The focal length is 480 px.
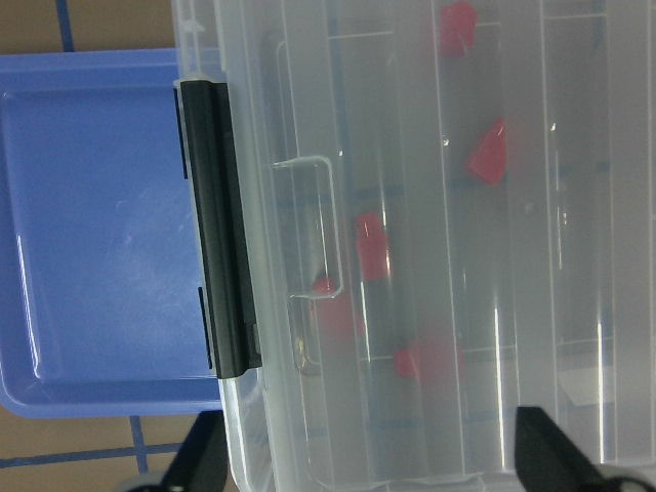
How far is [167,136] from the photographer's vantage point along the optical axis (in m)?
0.435

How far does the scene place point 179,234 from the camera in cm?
44.8

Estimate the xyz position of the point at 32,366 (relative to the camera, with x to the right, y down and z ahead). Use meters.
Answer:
(-0.292, 0.116, 0.464)

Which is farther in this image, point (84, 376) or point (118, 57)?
point (84, 376)

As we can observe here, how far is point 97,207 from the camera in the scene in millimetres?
445

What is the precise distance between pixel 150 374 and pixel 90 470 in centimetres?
12.6

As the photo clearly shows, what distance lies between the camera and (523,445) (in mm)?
140

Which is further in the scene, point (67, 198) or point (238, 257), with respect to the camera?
point (67, 198)

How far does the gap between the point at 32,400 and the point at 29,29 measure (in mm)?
342

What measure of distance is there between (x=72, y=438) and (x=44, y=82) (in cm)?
34.5

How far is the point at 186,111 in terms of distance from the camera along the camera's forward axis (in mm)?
264

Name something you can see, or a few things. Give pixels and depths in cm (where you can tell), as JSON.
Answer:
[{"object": "clip", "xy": [220, 231], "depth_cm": 27.2}, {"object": "red block", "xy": [371, 247]}]

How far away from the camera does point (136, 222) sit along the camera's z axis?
447 millimetres

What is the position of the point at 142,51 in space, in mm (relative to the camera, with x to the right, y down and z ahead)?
(-159, -166, 402)

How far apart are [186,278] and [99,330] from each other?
0.329ft

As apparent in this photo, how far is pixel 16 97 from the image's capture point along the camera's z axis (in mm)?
429

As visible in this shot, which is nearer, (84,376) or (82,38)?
(82,38)

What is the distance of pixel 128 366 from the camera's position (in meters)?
0.467
